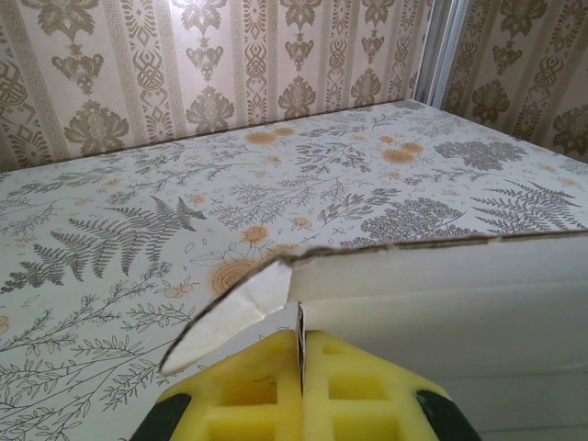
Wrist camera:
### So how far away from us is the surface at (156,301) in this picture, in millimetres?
244

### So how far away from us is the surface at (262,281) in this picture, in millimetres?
66

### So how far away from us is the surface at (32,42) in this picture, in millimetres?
351

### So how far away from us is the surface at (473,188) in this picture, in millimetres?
395

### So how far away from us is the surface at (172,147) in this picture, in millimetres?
446

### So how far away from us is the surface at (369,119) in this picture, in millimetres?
562

